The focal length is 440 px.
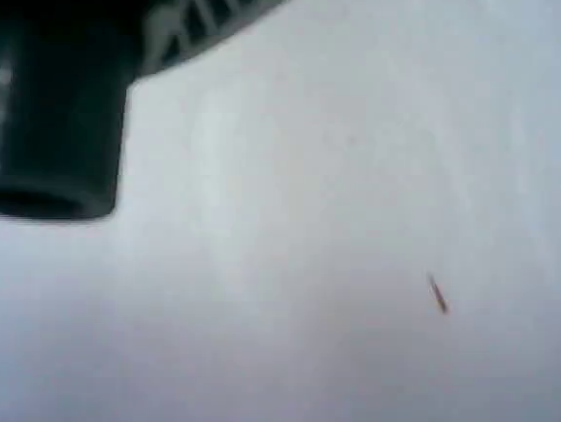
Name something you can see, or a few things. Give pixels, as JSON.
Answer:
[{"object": "black sleeve", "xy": [44, 108]}]

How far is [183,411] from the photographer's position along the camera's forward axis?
0.071 meters

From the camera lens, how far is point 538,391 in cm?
9.4

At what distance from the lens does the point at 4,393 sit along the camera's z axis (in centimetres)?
6.3

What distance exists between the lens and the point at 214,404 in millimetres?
72

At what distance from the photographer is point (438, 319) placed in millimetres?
89
